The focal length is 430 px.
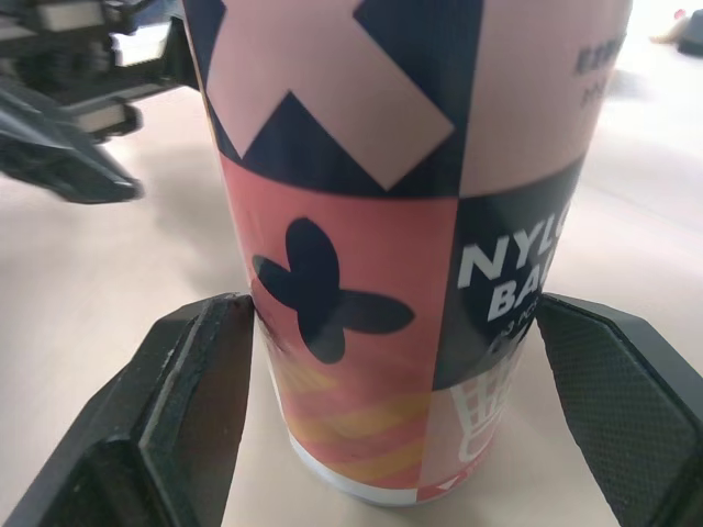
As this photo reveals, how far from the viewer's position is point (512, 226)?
0.199ft

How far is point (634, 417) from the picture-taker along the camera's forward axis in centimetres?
6.5

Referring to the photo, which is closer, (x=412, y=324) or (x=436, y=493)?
(x=412, y=324)

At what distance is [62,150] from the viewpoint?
10.7cm

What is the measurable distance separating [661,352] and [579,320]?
15 millimetres

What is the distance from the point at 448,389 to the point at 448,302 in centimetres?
2.1

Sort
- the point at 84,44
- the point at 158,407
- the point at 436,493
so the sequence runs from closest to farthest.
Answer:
the point at 158,407, the point at 436,493, the point at 84,44

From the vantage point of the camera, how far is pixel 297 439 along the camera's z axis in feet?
0.367

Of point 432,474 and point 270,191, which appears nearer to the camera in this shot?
point 270,191

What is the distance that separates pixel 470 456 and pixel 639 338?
5.0 centimetres

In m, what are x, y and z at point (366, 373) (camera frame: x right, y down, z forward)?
(0.003, 0.019, 0.074)

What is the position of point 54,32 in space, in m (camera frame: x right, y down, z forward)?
(-0.101, -0.080, 0.147)

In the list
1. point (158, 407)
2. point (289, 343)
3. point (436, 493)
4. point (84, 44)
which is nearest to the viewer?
point (158, 407)

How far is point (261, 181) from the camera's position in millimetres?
62

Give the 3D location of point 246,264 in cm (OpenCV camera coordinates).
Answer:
(-2.0, 0.0, 8.1)

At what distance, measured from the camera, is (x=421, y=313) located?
6.4 centimetres

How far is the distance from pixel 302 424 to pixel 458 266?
0.061 metres

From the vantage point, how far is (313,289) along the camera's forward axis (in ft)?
0.220

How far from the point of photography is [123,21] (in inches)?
6.49

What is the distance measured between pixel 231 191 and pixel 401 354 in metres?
0.038

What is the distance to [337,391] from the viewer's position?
81mm

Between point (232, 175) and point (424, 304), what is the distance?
0.035 meters

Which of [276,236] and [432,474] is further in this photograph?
[432,474]
